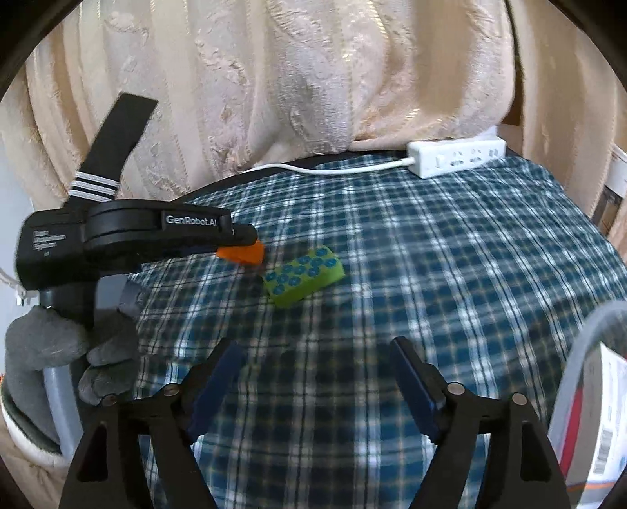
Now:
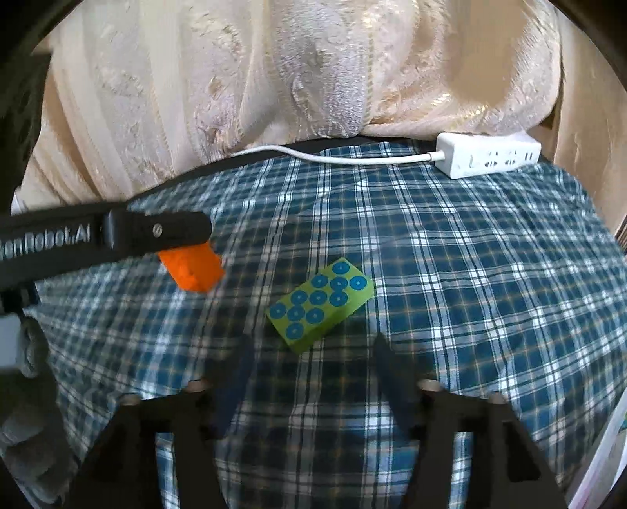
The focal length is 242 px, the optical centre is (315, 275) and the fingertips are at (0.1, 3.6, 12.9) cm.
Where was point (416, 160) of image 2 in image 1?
[392, 166]
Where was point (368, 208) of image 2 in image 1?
[353, 205]
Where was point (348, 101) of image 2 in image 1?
[335, 124]
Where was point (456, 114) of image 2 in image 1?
[423, 125]
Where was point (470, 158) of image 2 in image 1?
[435, 160]
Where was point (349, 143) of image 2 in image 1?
[339, 158]
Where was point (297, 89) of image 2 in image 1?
[294, 116]
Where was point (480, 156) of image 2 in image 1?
[445, 157]
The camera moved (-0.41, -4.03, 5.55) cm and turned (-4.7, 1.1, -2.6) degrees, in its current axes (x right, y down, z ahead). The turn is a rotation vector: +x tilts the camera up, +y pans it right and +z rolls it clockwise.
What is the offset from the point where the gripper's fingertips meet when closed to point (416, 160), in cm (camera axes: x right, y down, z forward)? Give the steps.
Match in image 1: (392, 166)
Lens distortion: too large to triangulate
Estimated depth ≈ 20.8 cm
Right of the camera ≈ 10.2 cm
Down from the camera ≈ -11.5 cm
Offset = (right, down, depth) - fingertips = (10.2, -11.5, 20.8) - (0.1, 3.6, 12.9) = (10.1, -15.1, 7.9) cm
Between the fingers? no
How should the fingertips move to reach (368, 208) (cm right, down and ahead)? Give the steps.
Match in image 1: (353, 205)
Lens distortion: small
Corrected for the turn = (353, 205) rotated by (4.7, -1.1, 2.6) degrees = (353, 185)
Parallax in y = 185 - 208 = -23 px
Pixels from centre = 185 - 275 = -90 px
Depth = (focal length × move down - pixels from centre × move ahead) / parallax = (242 × (-4.03) - (-90) × 5.55) / (-23) = (-975.26 - (-499.5)) / (-23) = -475.76 / (-23) = 20.7 cm
Right of the camera ≈ 4.8 cm
Down from the camera ≈ -6.0 cm
Offset = (right, down, depth) - fingertips = (4.8, -6.0, 20.7) - (0.1, 3.6, 12.9) = (4.7, -9.6, 7.8) cm
Between the fingers? no
